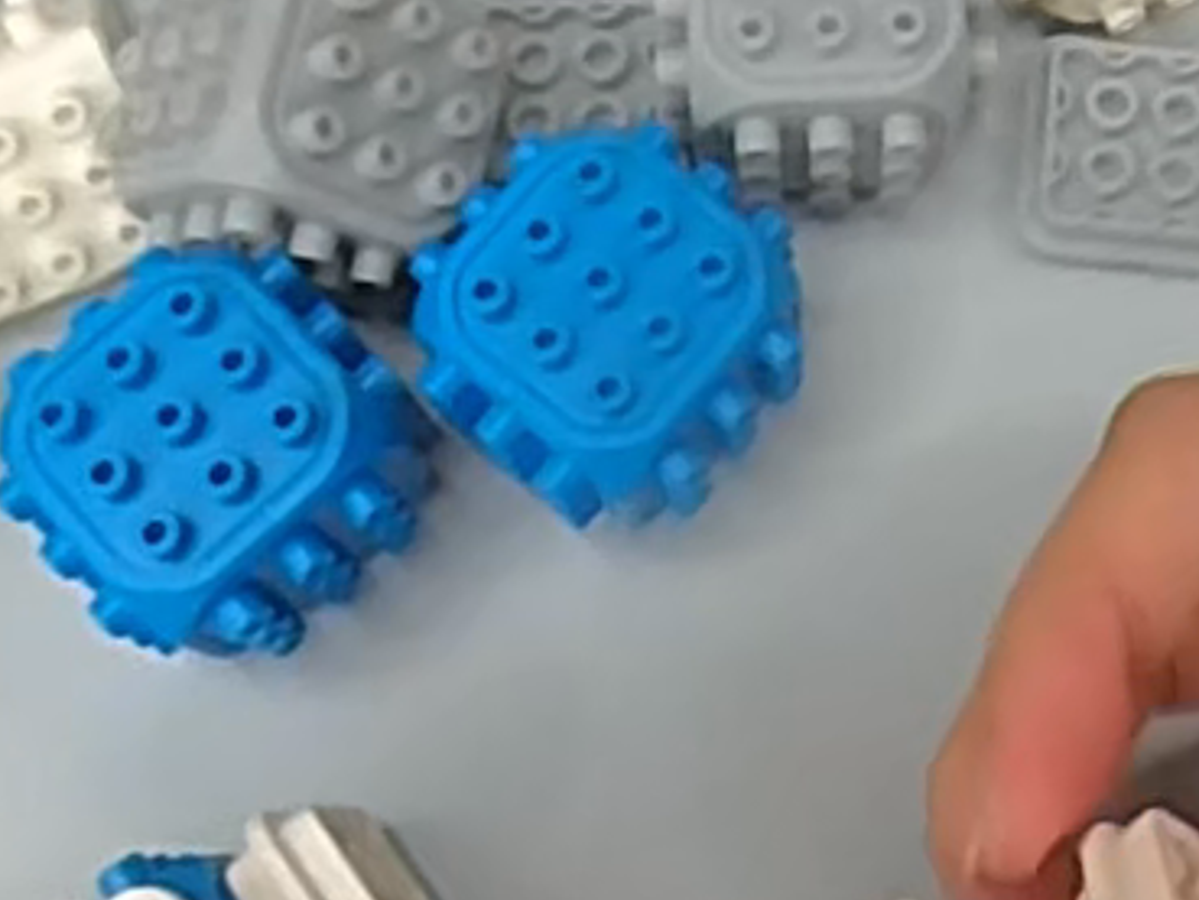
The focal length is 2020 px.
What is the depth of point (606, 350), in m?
0.202
